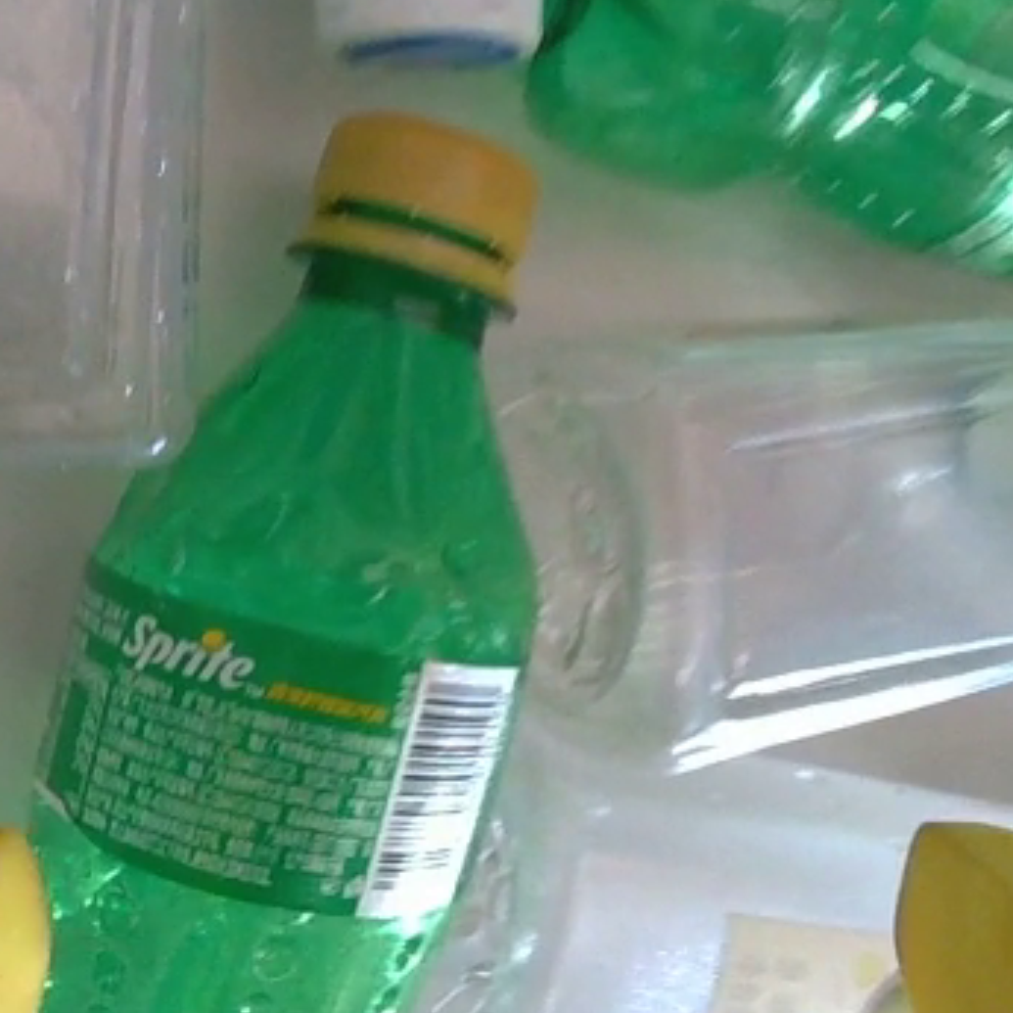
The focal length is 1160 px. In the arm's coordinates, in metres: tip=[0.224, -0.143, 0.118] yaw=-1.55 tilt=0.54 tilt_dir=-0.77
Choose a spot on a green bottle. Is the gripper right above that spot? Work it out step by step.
Green bottle: pixel (289, 723)
Spot straight below the gripper: (331, 741)
Gap right in the picture ≈ -0.005 m
Gap up in the picture ≈ 0.002 m
Picture right, in the arm's axes = (cos(yaw), sin(yaw)) = (cos(-1.55), sin(-1.55)) = (0.021, -1.000)
Picture up, in the arm's axes = (-sin(yaw), cos(yaw)) = (1.000, 0.021)
Move = gap right · picture right + gap up · picture up = -0.005 · (0.021, -1.000) + 0.002 · (1.000, 0.021) = (0.002, 0.005) m
New position = tip + move = (0.224, -0.143) + (0.002, 0.005) = (0.226, -0.138) m
Distance to move = √(0.002² + 0.005²) = 0.005 m
Lined up (within 0.02 m)? 0.005 < 0.02, so yes
